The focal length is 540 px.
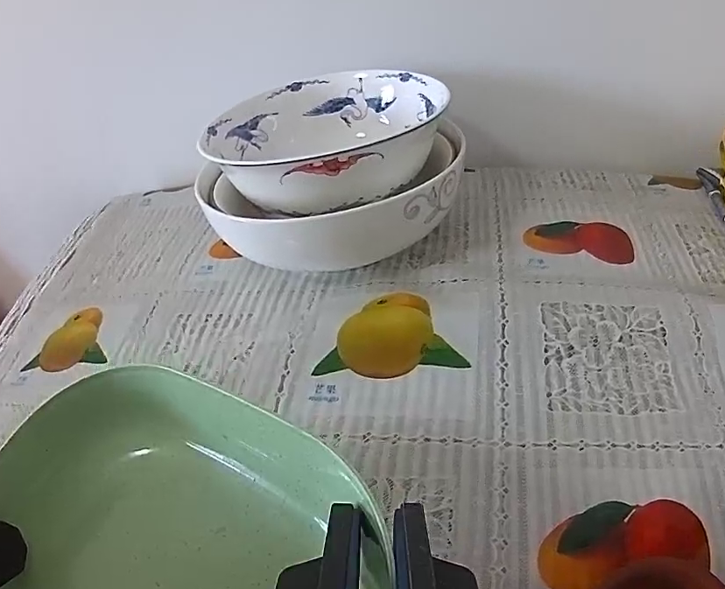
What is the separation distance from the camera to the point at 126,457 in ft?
0.526

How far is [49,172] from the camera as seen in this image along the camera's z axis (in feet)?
1.815

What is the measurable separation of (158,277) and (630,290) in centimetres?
35.4

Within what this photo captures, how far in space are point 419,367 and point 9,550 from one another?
230 mm

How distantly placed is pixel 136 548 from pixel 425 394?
0.597ft

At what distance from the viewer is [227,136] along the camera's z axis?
402 mm

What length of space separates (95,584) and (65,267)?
40.6 centimetres

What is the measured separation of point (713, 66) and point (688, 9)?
5.9cm

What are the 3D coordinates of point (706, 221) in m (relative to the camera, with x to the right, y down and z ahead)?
(0.285, -0.072, 0.386)

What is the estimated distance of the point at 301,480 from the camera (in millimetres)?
138

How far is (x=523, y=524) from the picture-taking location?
0.724 ft

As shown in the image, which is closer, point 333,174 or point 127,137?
point 333,174

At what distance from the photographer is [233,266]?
1.346 ft

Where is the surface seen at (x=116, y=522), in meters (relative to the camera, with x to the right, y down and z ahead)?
(-0.079, 0.069, 0.147)

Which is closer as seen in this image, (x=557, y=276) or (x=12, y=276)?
(x=557, y=276)

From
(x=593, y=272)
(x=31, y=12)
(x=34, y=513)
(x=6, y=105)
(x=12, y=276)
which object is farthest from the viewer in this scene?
(x=12, y=276)

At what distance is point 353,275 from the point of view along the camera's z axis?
1.249 ft

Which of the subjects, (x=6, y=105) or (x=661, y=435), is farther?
(x=6, y=105)

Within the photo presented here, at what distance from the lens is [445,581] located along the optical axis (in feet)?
0.276

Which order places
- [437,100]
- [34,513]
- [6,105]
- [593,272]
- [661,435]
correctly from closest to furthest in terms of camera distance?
[34,513], [661,435], [593,272], [437,100], [6,105]

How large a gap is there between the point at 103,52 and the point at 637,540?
1.939ft

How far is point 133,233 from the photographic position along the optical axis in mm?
491

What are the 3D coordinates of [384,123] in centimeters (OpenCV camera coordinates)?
(1.8, -14.3, 43.6)
